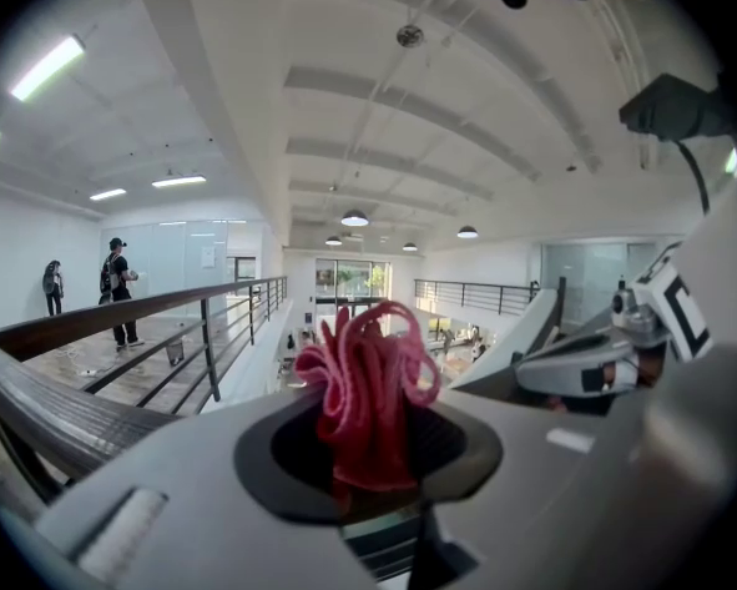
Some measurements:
From the viewpoint, the surface at column 276, row 309 is farther than the surface at column 260, row 159 by approximately 9.7 ft.
As far as I can tell, the surface at column 489, row 213 is 15.9 ft from the camera.
The surface at column 282, row 268 has a depth from the camera of 21.9 ft.
